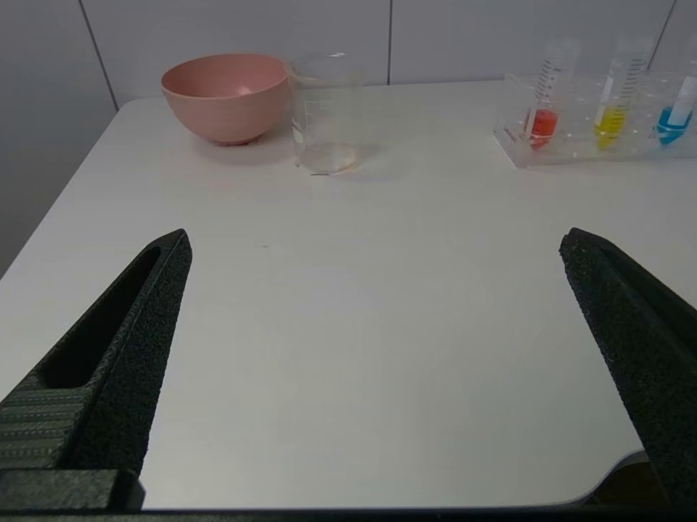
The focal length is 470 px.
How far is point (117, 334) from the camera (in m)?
0.08
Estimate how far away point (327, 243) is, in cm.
41.7
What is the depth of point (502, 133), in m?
0.53
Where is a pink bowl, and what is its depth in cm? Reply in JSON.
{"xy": [242, 109], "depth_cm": 49.9}
